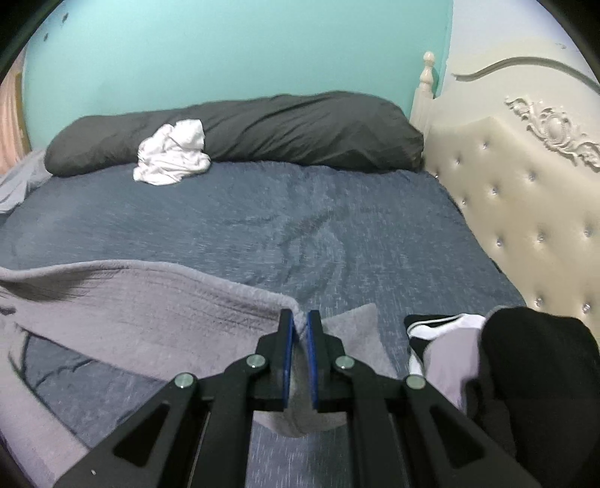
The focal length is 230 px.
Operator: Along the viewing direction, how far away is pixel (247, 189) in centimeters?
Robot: 59.9
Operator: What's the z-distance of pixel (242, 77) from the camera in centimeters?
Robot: 73.7
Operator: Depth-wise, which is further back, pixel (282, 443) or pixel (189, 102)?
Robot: pixel (189, 102)
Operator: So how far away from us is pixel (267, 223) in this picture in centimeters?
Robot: 49.2
